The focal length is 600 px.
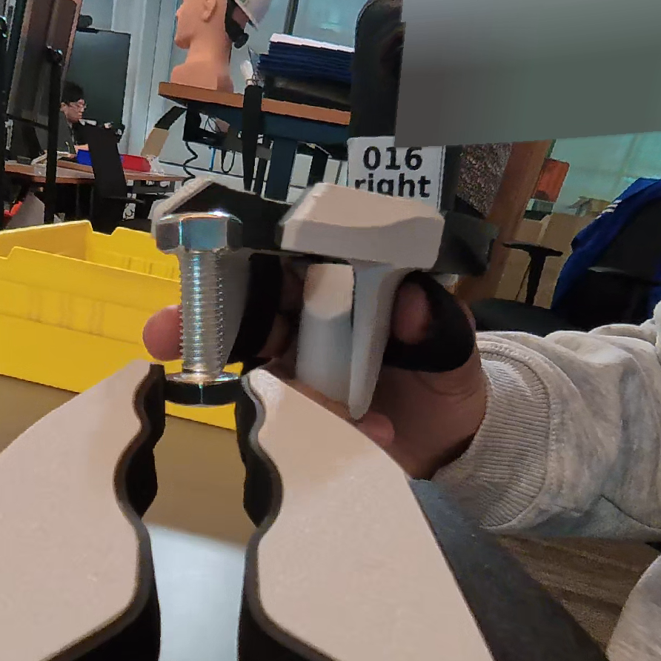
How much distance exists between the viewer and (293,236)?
13.0 cm

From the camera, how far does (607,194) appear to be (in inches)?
224.17

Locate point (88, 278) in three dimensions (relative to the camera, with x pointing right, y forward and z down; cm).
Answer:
(-16.7, 39.1, -3.3)

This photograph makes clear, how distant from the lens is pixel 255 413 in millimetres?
114

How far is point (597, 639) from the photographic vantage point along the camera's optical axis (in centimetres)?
151.1

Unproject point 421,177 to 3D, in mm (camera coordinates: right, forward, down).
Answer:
(32, 265, -58)

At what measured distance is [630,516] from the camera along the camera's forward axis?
32.7cm

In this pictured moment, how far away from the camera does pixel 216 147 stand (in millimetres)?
2023

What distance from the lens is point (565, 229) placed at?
436.1 centimetres

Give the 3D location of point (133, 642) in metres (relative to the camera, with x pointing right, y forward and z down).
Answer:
(-0.023, 0.063, 0.037)

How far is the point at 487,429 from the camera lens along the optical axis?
287 millimetres

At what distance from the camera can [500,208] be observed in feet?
10.047
